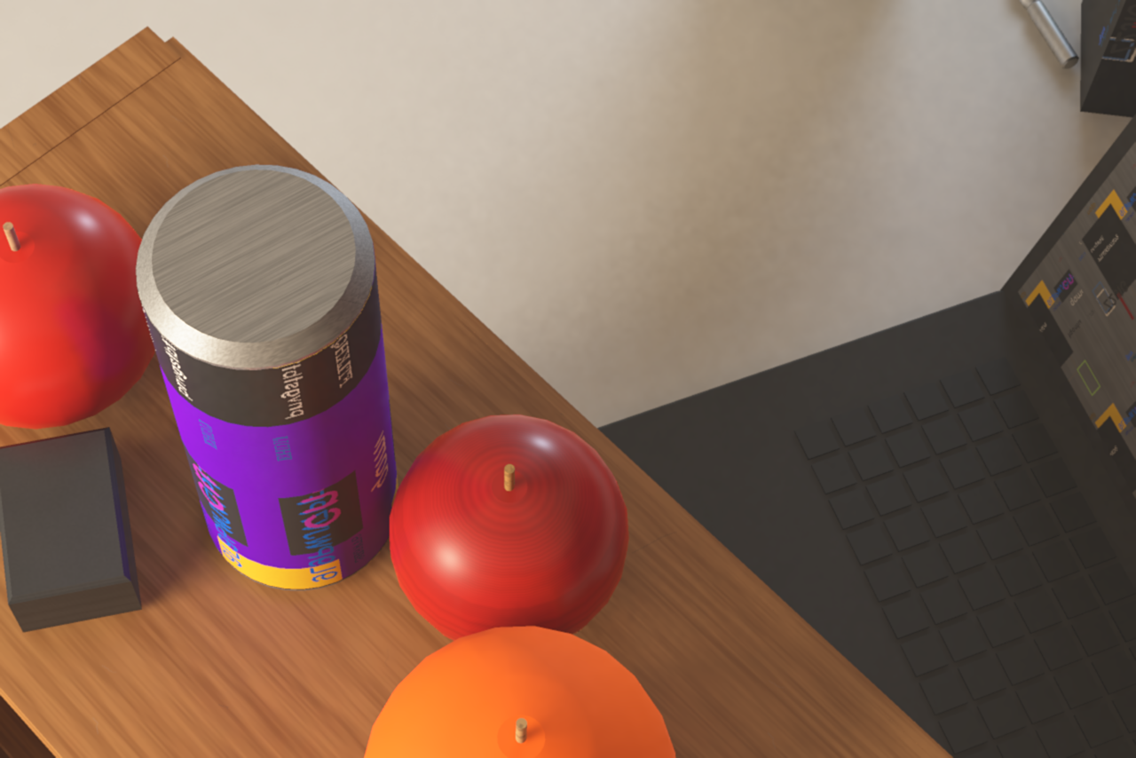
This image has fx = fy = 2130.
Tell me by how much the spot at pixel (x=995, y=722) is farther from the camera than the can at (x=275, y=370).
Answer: 0.46 m
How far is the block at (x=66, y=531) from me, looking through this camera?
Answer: 0.56 m
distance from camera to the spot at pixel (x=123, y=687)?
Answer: 0.56 m
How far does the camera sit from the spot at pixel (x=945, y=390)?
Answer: 1.01 m
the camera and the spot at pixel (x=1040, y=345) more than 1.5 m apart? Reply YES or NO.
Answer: NO
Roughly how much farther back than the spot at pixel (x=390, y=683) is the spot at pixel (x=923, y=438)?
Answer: 0.43 m
